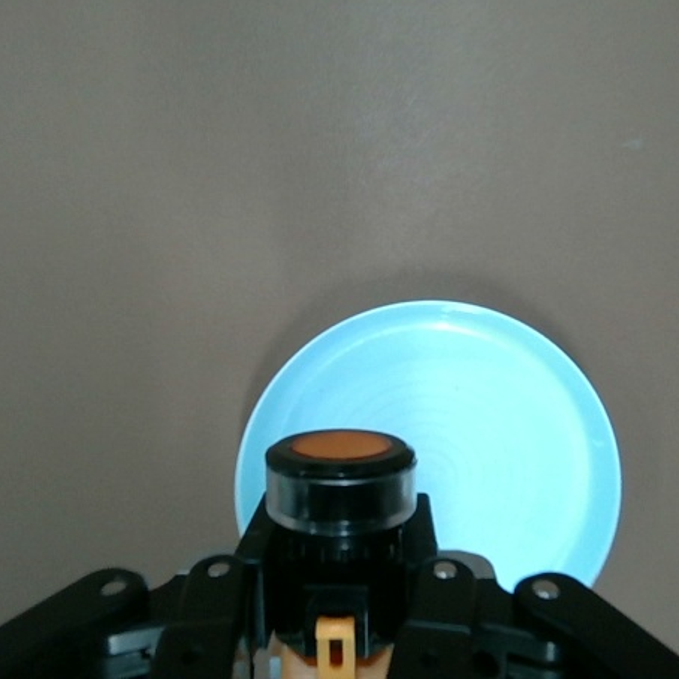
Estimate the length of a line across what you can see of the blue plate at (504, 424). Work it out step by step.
Physical size: about 17.8 cm
Opposite edges: (262, 397), (620, 475)
Apparent size = sqrt((620 - 262)^2 + (475 - 397)^2) = 366 px
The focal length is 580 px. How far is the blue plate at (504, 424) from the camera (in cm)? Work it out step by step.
Depth = focal length * physical size / apparent size = 580 * 17.8 / 366 = 28.2 cm
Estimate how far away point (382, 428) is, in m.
0.291
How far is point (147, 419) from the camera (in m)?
0.292
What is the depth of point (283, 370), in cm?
27.5
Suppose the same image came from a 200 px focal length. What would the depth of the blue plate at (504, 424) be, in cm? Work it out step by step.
Depth = focal length * physical size / apparent size = 200 * 17.8 / 366 = 9.7 cm
